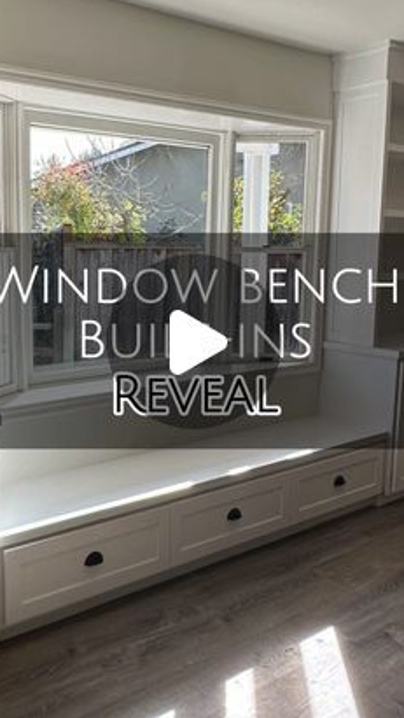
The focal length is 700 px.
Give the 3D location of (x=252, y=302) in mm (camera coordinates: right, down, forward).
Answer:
(295, -334, 4059)

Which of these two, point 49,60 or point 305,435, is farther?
point 305,435

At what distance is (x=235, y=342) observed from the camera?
4.01 meters

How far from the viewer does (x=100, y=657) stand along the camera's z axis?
250 cm

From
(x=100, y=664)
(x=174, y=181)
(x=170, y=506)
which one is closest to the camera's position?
(x=100, y=664)

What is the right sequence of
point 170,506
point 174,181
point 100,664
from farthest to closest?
1. point 174,181
2. point 170,506
3. point 100,664

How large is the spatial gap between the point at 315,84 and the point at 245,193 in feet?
2.32

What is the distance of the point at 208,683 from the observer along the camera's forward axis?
2369 mm

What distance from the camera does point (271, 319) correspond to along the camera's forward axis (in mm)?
4141

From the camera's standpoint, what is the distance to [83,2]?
2891 millimetres

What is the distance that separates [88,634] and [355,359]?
7.15ft

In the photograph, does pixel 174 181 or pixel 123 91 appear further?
pixel 174 181

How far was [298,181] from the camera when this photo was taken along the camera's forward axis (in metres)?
4.03

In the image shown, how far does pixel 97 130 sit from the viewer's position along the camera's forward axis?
3.31m

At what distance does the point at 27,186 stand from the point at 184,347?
3.98 ft

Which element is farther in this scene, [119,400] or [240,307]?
[240,307]

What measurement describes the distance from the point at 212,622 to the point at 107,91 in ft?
7.38

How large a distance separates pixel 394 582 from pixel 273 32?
8.78 feet

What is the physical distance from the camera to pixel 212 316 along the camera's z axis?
391 cm

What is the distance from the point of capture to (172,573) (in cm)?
305

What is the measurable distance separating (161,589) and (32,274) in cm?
151

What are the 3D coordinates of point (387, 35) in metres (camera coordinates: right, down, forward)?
(0.94, -1.64, 3.50)

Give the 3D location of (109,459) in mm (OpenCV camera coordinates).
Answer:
(-446, 482, 3354)
